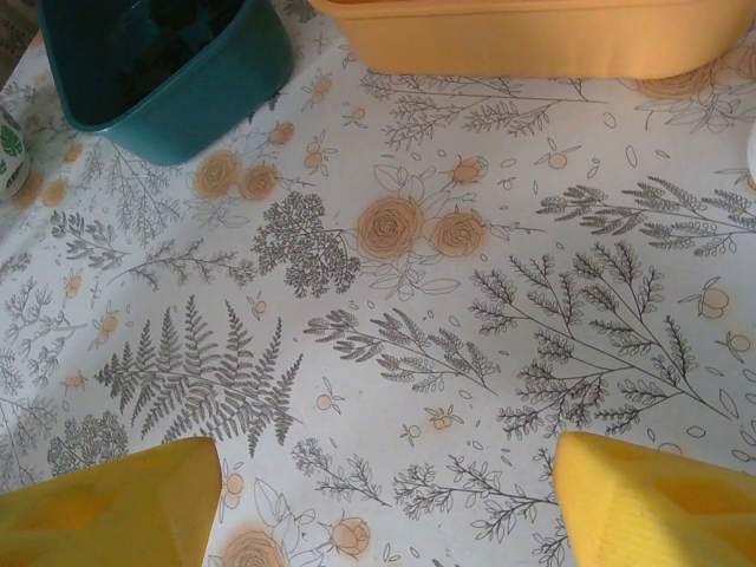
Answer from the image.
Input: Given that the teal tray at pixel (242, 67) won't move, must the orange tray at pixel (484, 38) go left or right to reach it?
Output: left
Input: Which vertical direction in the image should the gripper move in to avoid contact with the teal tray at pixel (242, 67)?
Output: down
